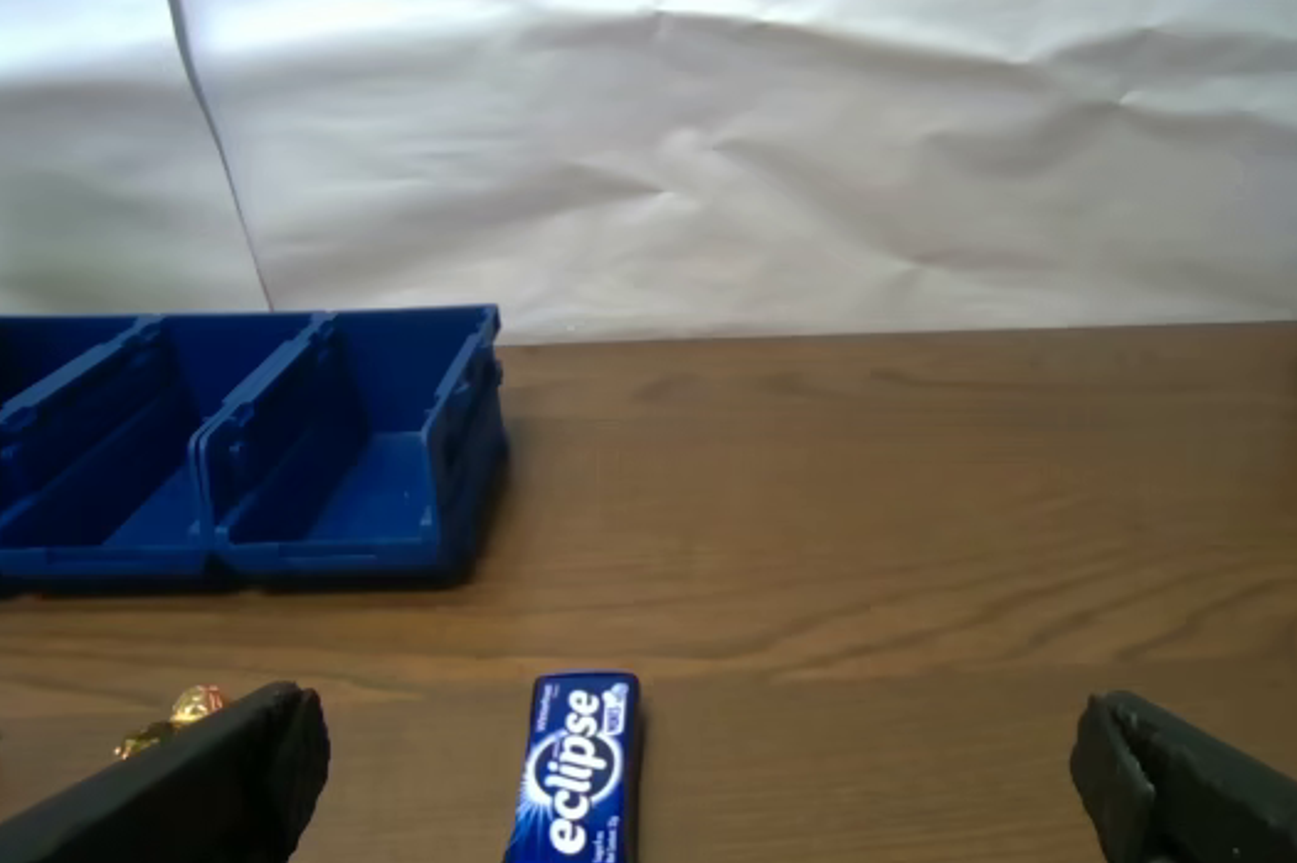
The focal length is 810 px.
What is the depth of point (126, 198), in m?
0.548
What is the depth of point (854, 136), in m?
0.556
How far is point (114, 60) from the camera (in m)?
0.502
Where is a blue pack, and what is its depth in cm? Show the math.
Location: (573, 839)
Opposite edges: (523, 772), (636, 777)
Apparent size = sqrt((636 - 523)**2 + (777 - 772)**2) = 113 px
Actual size ~ 3.7 cm
Depth = focal length * actual size / apparent size = 810 * 3.7 / 113 = 26.5 cm
